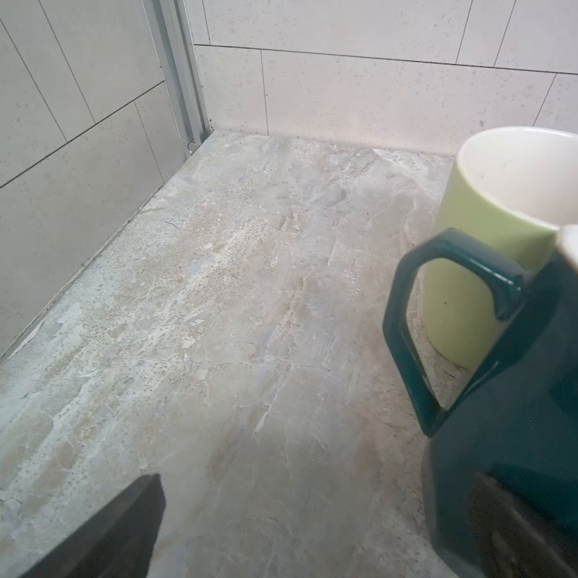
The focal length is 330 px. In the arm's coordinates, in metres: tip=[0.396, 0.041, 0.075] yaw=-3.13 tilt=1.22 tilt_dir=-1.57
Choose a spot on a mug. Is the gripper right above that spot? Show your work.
Mug: at (532, 180)
Going straight down, the gripper lands at: (317, 533)
Error right in the image ≈ 0.108 m
Error up in the image ≈ 0.126 m
Image right, in the arm's axes = (cos(yaw), sin(yaw)) = (cos(-3.13), sin(-3.13)) = (-1.000, -0.012)
Image up, in the arm's axes = (-sin(yaw), cos(yaw)) = (0.012, -1.000)
Move = error right * image right + error up * image up = 0.108 * (-1.000, -0.012) + 0.126 * (0.012, -1.000) = (-0.106, -0.127) m
New position = tip + move = (0.396, 0.041) + (-0.106, -0.127) = (0.290, -0.086) m
Length of the move = sqrt((-0.106)^2 + (-0.127)^2) = 0.165 m
Lined up (within 0.02 m)? 0.165 >= 0.02, so no
